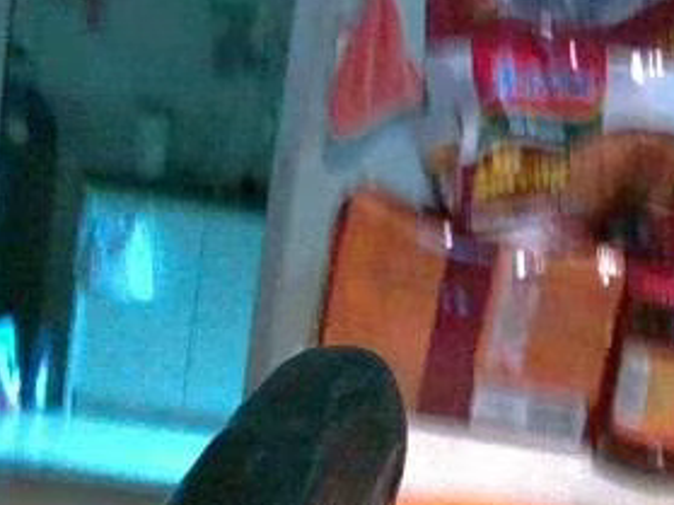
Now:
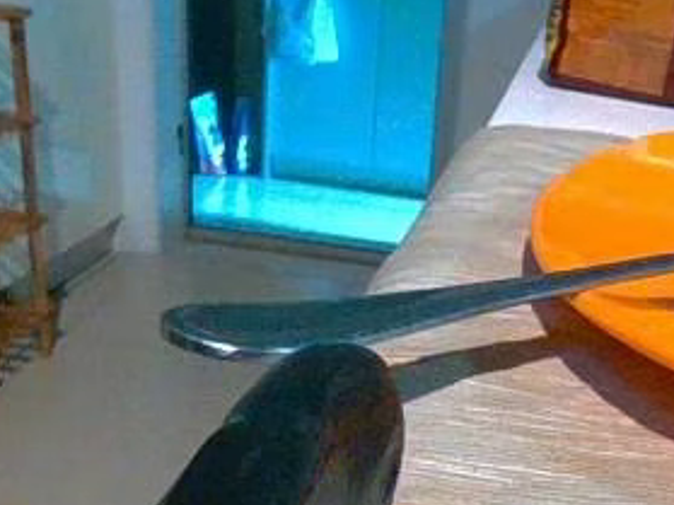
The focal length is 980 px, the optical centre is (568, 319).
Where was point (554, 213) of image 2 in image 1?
out of view
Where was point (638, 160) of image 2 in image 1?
out of view
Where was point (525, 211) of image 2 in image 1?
out of view
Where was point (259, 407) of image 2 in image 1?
on the gripper
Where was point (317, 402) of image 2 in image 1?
on the gripper
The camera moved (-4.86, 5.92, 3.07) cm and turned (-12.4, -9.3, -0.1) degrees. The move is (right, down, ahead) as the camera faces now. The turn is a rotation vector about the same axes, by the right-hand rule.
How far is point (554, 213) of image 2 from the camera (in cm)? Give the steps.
Same point in image 1: out of view, so can't triangulate
Depth by eye ≈ 26.0 cm
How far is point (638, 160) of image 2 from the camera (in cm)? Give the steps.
Same point in image 1: out of view, so can't triangulate
Depth by eye ≈ 33.1 cm
